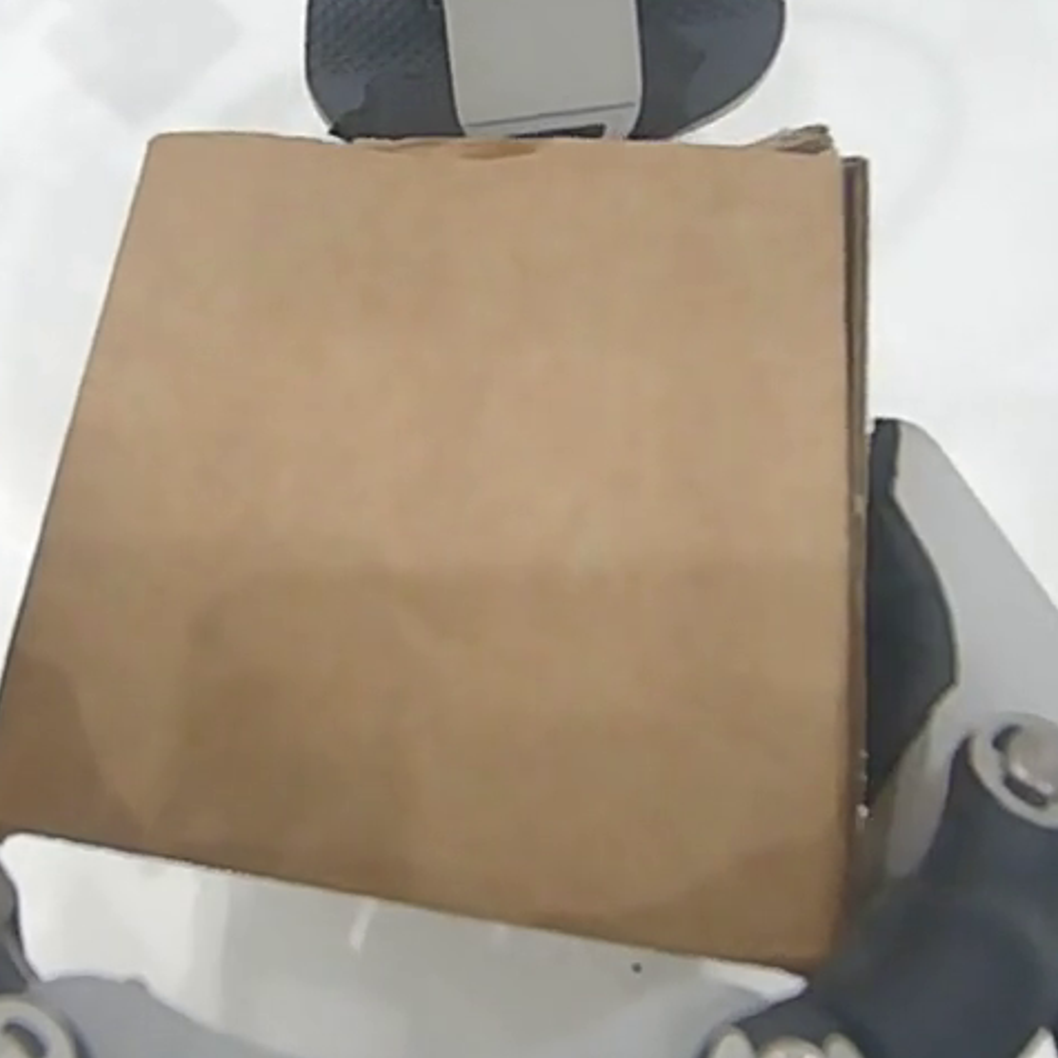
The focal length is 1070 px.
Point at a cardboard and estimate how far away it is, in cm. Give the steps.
Position in the image: (450, 565)
Edges: (71, 426), (859, 566)
Apparent span = sqrt((859 - 71)**2 + (566 - 426)**2) = 800 px
True span ~ 7.9 cm
Distance = focal length * true span / apparent span = 1070 * 7.9 / 800 = 10.6 cm
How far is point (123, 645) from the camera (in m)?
0.102
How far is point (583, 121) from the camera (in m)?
0.113
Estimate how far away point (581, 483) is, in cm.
10.1
